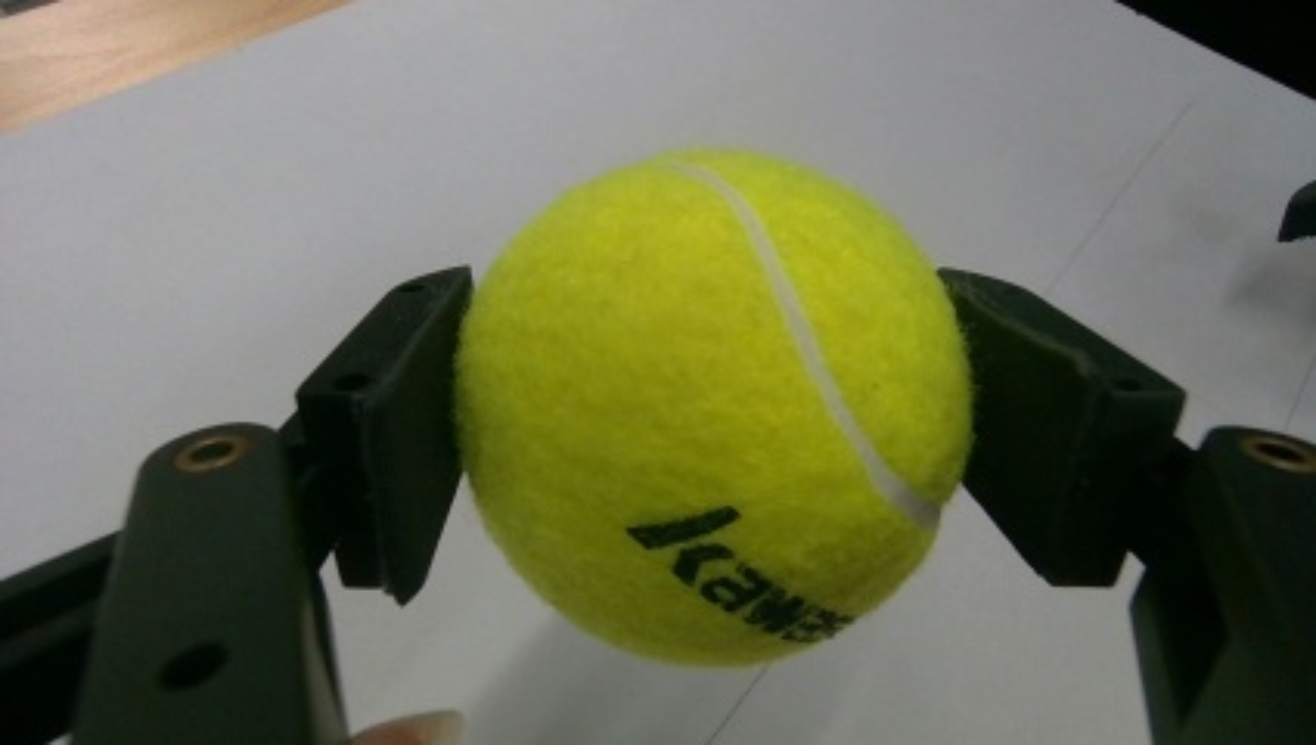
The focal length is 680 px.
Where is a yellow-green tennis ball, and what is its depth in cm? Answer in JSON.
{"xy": [715, 364], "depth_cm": 7.3}
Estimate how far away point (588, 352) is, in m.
0.076
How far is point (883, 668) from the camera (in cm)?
17.9
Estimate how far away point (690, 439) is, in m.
0.073
